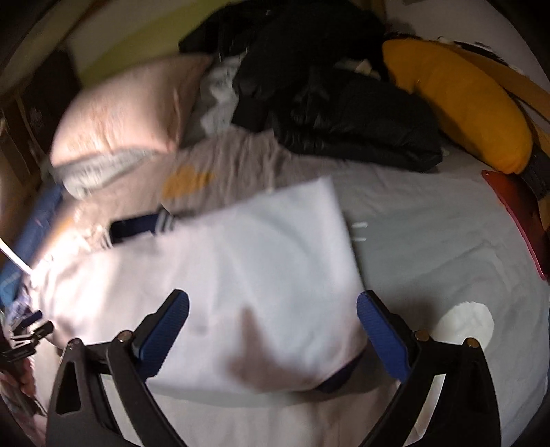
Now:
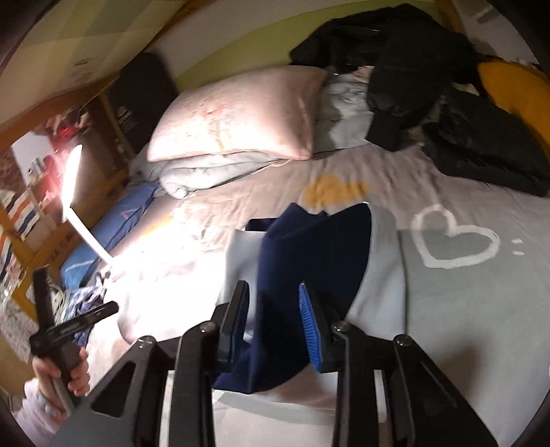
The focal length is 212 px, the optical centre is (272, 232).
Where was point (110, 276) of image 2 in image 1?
[32, 286]
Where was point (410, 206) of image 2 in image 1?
[243, 192]
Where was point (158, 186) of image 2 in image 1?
[64, 188]
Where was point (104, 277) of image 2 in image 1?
[28, 287]
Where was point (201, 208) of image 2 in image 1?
[94, 209]
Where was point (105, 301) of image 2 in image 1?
[32, 311]
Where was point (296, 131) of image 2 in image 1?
[165, 125]
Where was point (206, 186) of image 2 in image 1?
[100, 185]
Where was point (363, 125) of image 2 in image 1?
[230, 110]
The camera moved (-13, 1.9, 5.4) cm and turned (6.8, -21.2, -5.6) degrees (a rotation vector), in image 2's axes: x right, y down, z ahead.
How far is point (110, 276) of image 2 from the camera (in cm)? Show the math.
In image 1: (32, 286)
Lens distortion: too large to triangulate
Estimated depth ≈ 47.4 cm
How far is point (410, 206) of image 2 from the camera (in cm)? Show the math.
In image 1: (243, 192)
Lens distortion: too large to triangulate
Estimated depth ≈ 27.0 cm
